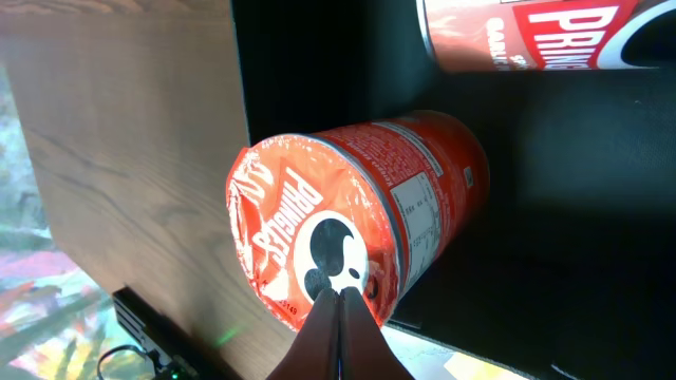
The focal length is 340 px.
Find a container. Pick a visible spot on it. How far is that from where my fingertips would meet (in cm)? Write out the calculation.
Where the fingertips would meet: pixel (334, 313), depth ≈ 9.5 cm
Container: pixel (355, 196), depth ≈ 9.5 cm
Ahead = object depth - fingertip depth = 9.5 - 9.5 = 0.0 cm
Right of the fingertips ≈ 0.6 cm
Down from the fingertips ≈ -3.2 cm
Total distance = sqrt(ahead^2 + right^2 + down^2) = sqrt(0.0^2 + 0.6^2 + (-3.2)^2) = 3.3 cm
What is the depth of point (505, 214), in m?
0.17
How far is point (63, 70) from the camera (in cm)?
45.4
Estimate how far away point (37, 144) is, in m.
0.62
